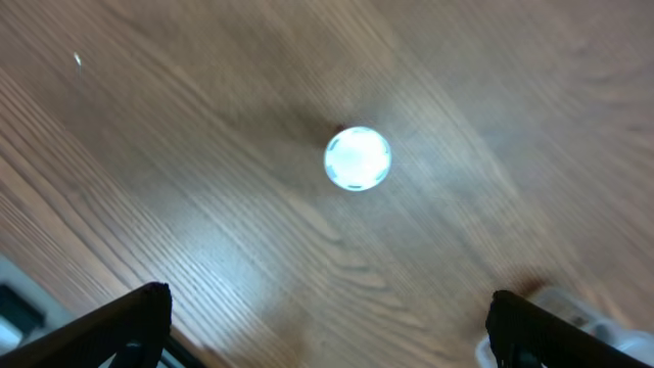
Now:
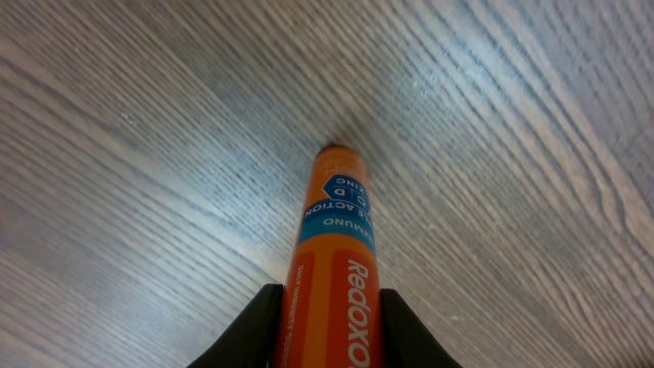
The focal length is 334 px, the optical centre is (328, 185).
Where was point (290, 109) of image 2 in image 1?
[319, 108]
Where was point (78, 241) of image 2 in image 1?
[180, 187]
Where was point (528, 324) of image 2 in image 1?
[454, 248]
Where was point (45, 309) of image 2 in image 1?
[139, 242]
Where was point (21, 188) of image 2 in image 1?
[158, 150]
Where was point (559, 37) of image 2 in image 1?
[441, 79]
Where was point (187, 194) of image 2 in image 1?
[256, 155]
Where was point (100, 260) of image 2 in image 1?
[190, 201]
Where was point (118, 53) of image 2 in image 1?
[237, 77]
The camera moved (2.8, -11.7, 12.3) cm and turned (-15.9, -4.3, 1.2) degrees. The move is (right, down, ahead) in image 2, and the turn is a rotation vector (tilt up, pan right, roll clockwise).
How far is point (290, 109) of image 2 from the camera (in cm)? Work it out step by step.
Match in image 1: (319, 108)
Lens distortion: small
With the camera's turn undone = (319, 108) rotated by (15.9, 4.3, -1.2) degrees = (342, 1)
Shift in y = 1 − 109 = -108 px
Pixels from centre = 1 − 185 = -184 px
Depth = (focal length × move down − pixels from centre × move ahead) ÷ shift = (334 × (-11.7) − (-184) × 12.3) ÷ (-108) = (-3907.8 − (-2263.2)) ÷ (-108) = -1644.6 ÷ (-108) = 15.2 cm
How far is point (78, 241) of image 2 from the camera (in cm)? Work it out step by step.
Match in image 1: (180, 187)
Lens distortion: small
With the camera's turn undone = (180, 187) rotated by (15.9, 4.3, -1.2) degrees = (204, 96)
Shift in y = 96 − 241 = -145 px
Pixels from centre = 96 − 185 = -89 px
Depth = (focal length × move down − pixels from centre × move ahead) ÷ shift = (334 × (-11.7) − (-89) × 12.3) ÷ (-145) = (-3907.8 − (-1094.7)) ÷ (-145) = -2813.1 ÷ (-145) = 19.4 cm
